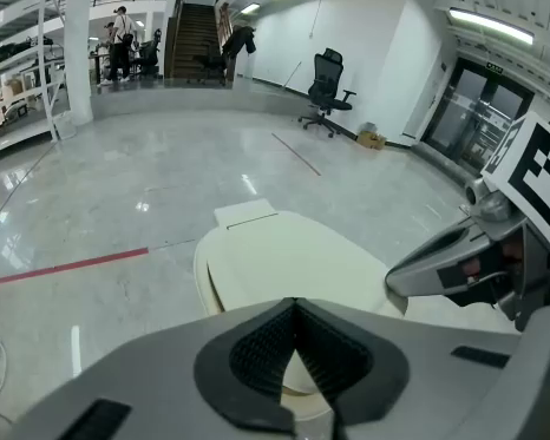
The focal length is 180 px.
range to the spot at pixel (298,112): 2.72 m
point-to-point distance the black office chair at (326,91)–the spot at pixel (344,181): 1.74 m
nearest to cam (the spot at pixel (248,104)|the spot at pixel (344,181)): the spot at pixel (344,181)
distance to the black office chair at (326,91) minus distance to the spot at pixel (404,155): -0.58 m
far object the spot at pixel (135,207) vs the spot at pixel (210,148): the spot at pixel (210,148)
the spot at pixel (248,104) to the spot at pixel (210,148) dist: 1.54 m
